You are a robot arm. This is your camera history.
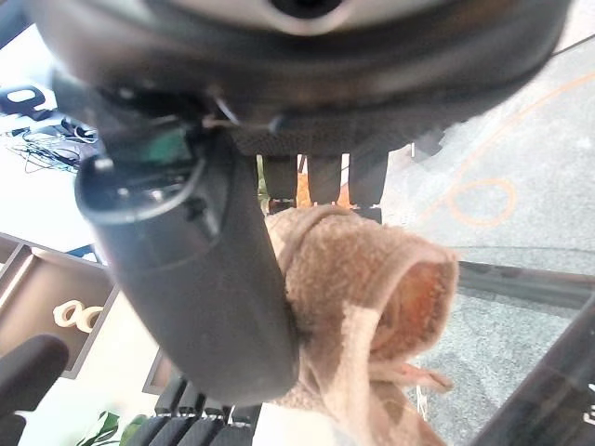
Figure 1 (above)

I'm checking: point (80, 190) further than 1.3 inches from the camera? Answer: yes
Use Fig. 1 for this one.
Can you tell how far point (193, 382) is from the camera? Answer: roughly 2.9 inches
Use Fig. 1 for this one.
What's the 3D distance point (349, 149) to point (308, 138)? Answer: roughly 0.6 inches
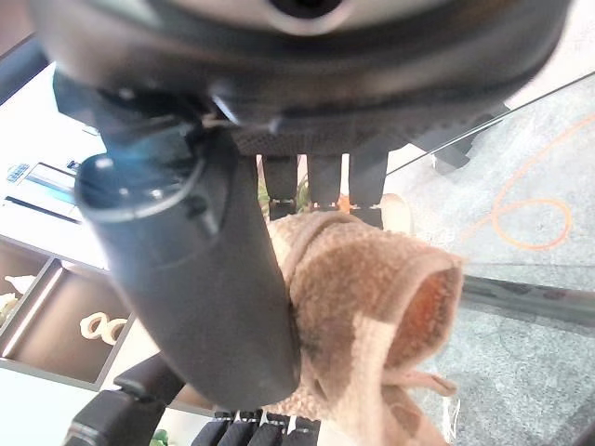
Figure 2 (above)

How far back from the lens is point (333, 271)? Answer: roughly 3.3 inches
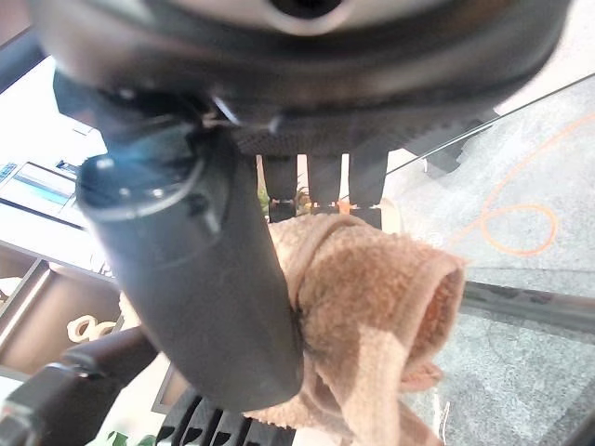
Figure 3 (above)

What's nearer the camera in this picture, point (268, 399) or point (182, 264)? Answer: point (182, 264)
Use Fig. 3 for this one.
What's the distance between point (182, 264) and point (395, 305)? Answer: roughly 2.1 inches
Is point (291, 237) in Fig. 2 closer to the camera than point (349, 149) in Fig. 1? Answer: no
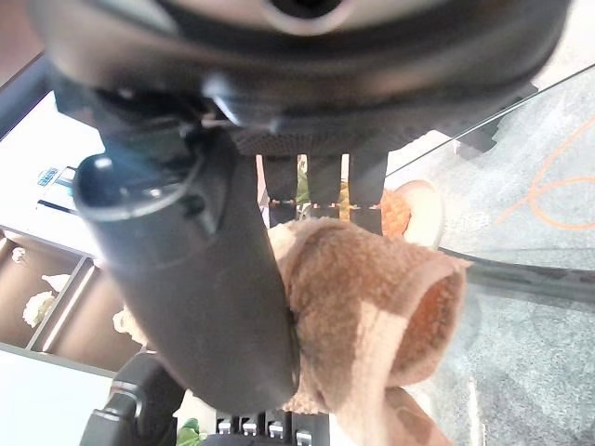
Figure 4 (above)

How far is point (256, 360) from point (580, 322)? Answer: roughly 23.0 inches
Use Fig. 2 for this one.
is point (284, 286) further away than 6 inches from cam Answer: no
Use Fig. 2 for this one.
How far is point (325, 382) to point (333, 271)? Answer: roughly 1.3 inches
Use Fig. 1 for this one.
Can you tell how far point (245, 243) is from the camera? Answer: roughly 2.5 inches
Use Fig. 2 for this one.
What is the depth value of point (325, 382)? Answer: roughly 3.4 inches
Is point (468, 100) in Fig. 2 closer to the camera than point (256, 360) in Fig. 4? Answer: yes
